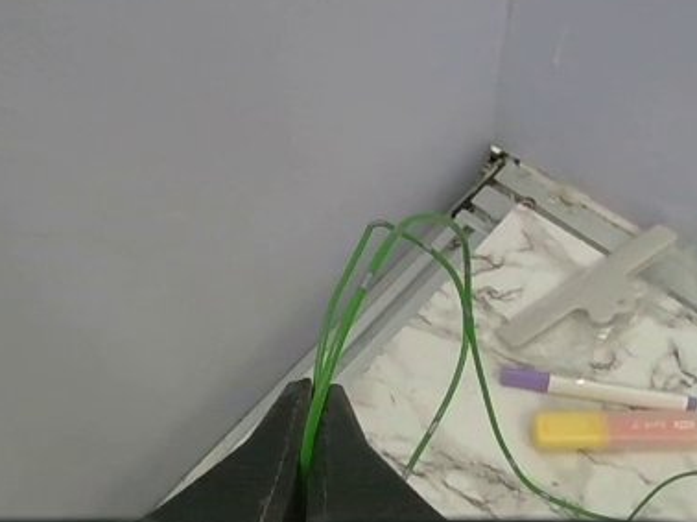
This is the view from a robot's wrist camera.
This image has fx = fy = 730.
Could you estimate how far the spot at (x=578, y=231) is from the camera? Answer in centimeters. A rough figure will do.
approximately 54 centimeters
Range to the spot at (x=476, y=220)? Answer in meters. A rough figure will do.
approximately 0.56 meters
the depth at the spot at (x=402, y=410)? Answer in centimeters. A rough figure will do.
approximately 47 centimeters
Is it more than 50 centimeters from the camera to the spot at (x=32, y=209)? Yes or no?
no
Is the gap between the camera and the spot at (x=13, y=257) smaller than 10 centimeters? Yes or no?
no
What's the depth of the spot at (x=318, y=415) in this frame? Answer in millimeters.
approximately 119 millimeters
